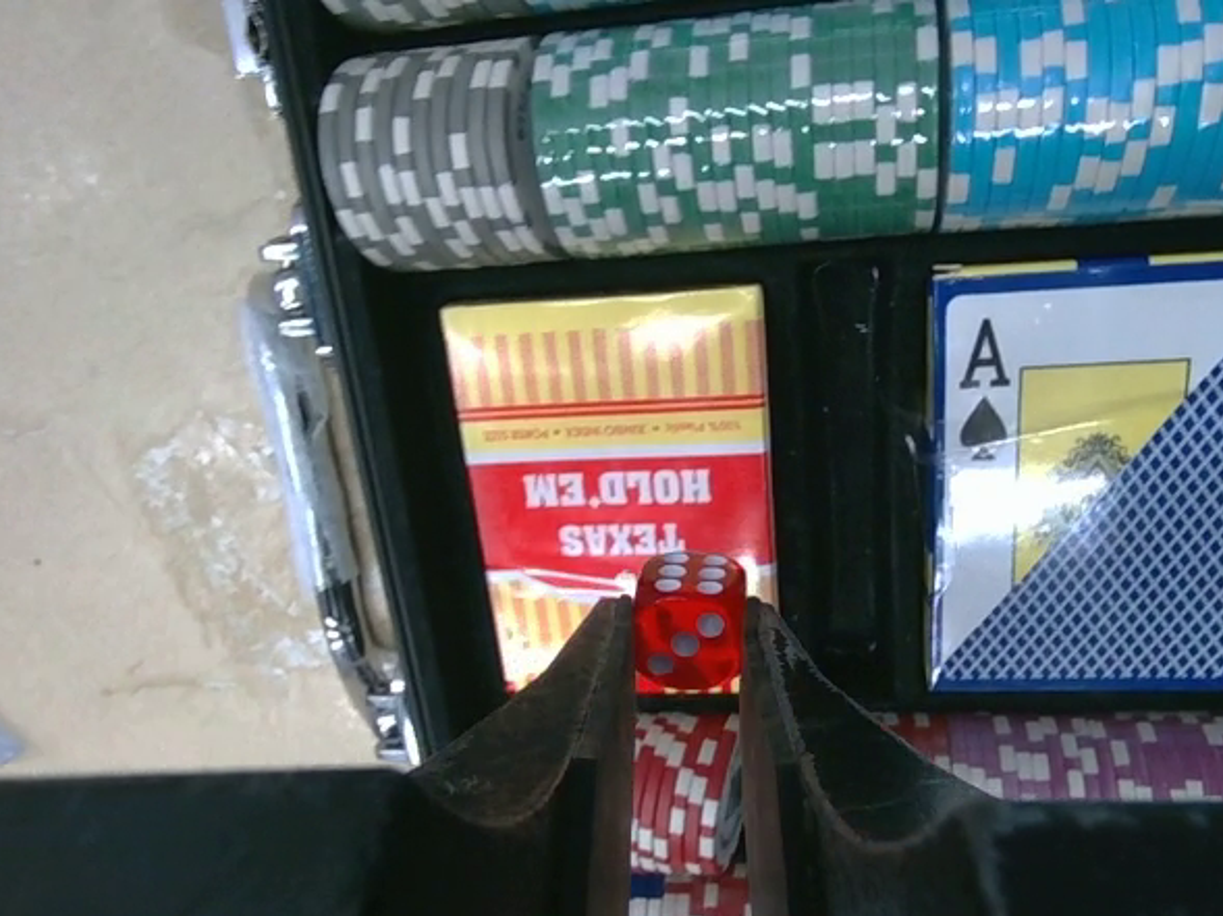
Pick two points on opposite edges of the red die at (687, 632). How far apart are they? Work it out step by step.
True size ≈ 2.1 cm
Edge pixels: (684, 688), (693, 553)
Size in pixels = √((693 − 684)² + (688 − 553)²) = 135 px
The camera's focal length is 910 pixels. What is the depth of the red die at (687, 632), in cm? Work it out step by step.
Distance = focal length × true size / size in pixels = 910 × 2.1 / 135 = 14.2 cm
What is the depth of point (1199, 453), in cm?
17.5
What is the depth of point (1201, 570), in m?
0.18
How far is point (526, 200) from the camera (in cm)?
15.7
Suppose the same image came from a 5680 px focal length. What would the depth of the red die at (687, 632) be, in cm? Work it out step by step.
Distance = focal length × true size / size in pixels = 5680 × 2.1 / 135 = 88.4 cm
